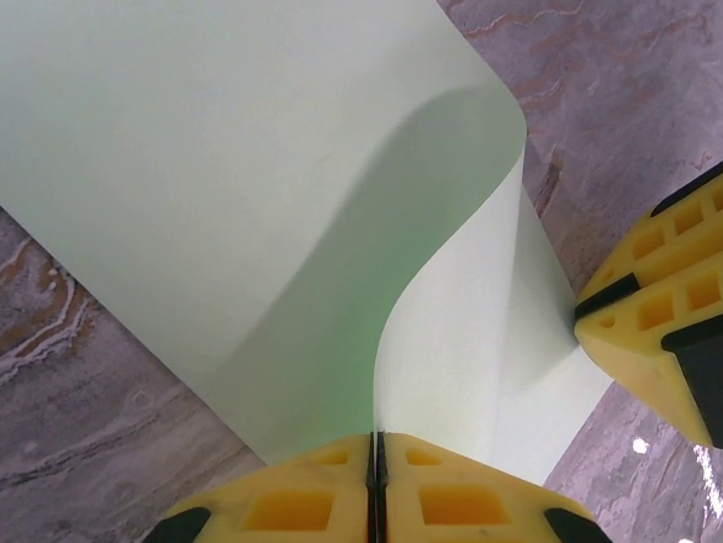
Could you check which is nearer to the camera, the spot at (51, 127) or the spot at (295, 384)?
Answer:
the spot at (51, 127)
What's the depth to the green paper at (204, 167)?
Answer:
8.8 centimeters
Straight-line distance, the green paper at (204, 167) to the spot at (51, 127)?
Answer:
2.4 centimeters
